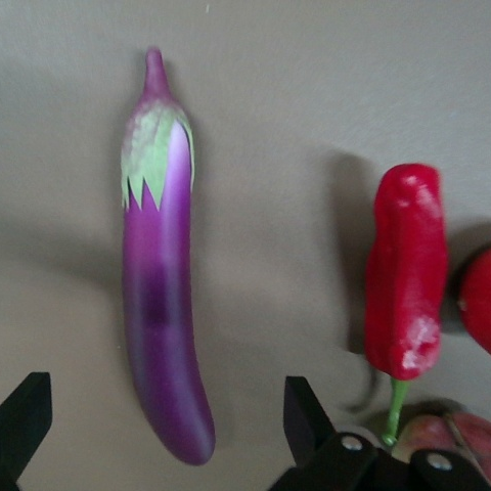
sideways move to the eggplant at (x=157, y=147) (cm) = 0.7 left
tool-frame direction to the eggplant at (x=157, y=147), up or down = up
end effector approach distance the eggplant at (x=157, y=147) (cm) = 3.6
